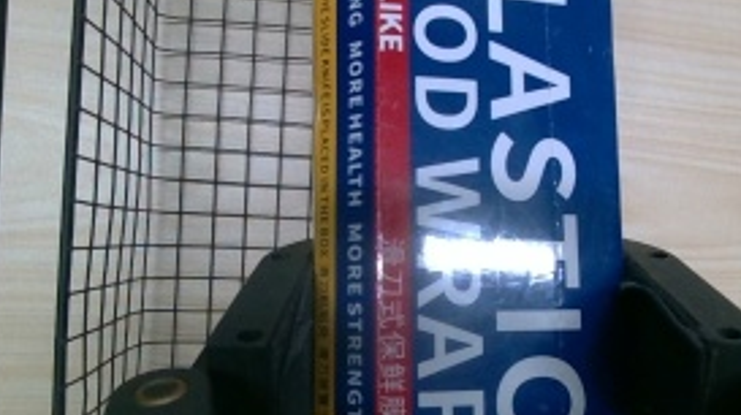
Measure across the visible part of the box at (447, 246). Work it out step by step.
Physical size ≈ 4.7 cm
Endpoints: (316, 246), (620, 246)
Size in pixels = 620 - 316 = 304 px
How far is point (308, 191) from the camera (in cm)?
24.7
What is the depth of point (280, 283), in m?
0.086
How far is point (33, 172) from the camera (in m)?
0.230
